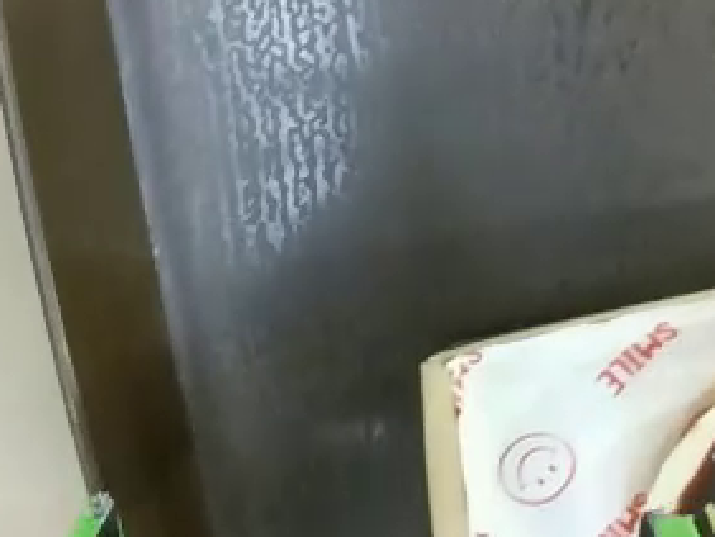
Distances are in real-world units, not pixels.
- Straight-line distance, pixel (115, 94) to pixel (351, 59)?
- approx. 10.1 cm
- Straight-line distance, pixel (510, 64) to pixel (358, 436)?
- approx. 17.7 cm
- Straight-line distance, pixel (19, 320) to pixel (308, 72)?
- approx. 17.7 cm
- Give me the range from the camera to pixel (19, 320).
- approx. 41.2 cm
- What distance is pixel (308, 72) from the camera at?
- approx. 38.4 cm
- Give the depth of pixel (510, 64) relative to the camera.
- approx. 36.4 cm
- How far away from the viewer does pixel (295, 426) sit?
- approx. 41.3 cm
